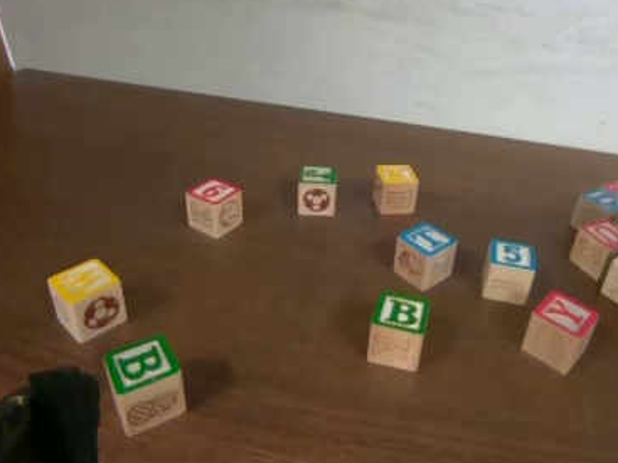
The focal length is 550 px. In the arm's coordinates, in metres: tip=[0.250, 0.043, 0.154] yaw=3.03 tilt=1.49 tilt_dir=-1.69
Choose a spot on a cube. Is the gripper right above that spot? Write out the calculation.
Cube: at (85, 288)
Spot straight below the gripper: below the picture
Offset right in the picture ≈ -0.150 m
Offset up in the picture ≈ 0.176 m
Picture right, in the arm's axes = (cos(yaw), sin(yaw)) = (cos(3.03), sin(3.03)) = (-0.994, 0.111)
Picture up, in the arm's axes = (-sin(yaw), cos(yaw)) = (-0.111, -0.994)
Move = offset right * picture right + offset up * picture up = -0.150 * (-0.994, 0.111) + 0.176 * (-0.111, -0.994) = (0.130, -0.192) m
Target = tip + move = (0.250, 0.043) + (0.130, -0.192) = (0.380, -0.149) m
Distance to move = sqrt(0.130^2 + (-0.192)^2) = 0.232 m
Lined up (within 0.02 m)? 0.232 >= 0.02, so no
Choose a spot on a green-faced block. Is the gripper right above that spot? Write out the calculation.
Green-faced block: at (403, 310)
Spot straight below the gripper: below the picture
Offset right in the picture ≈ 0.034 m
Offset up in the picture ≈ 0.175 m
Picture right, in the arm's axes = (cos(yaw), sin(yaw)) = (cos(3.03), sin(3.03)) = (-0.994, 0.111)
Picture up, in the arm's axes = (-sin(yaw), cos(yaw)) = (-0.111, -0.994)
Move = offset right * picture right + offset up * picture up = 0.034 * (-0.994, 0.111) + 0.175 * (-0.111, -0.994) = (-0.053, -0.170) m
Target = tip + move = (0.250, 0.043) + (-0.053, -0.170) = (0.197, -0.127) m
Distance to move = sqrt((-0.053)^2 + (-0.170)^2) = 0.178 m
Lined up (within 0.02 m)? 0.178 >= 0.02, so no
